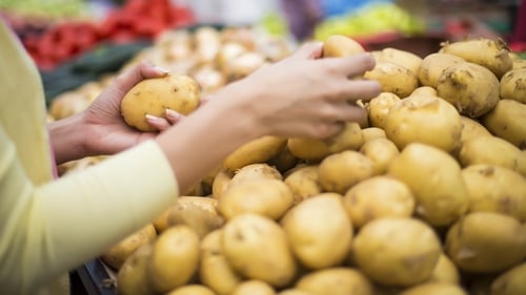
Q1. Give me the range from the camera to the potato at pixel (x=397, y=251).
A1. About 79.2 centimeters.

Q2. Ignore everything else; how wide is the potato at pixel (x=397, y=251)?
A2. Close to 6.5 centimeters.

